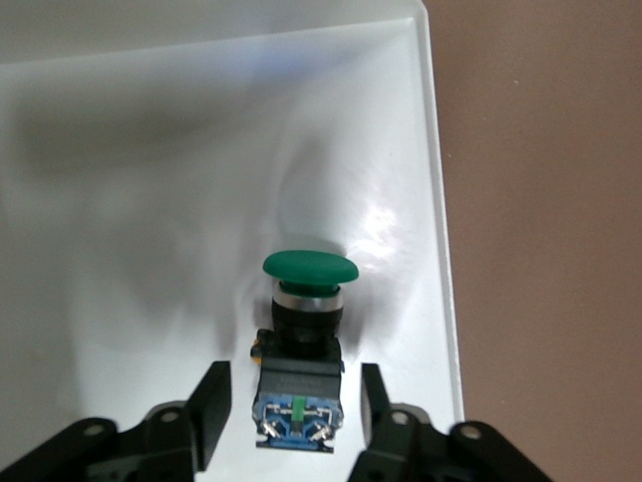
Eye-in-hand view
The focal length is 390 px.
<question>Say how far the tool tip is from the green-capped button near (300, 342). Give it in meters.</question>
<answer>Close to 0.021 meters.</answer>
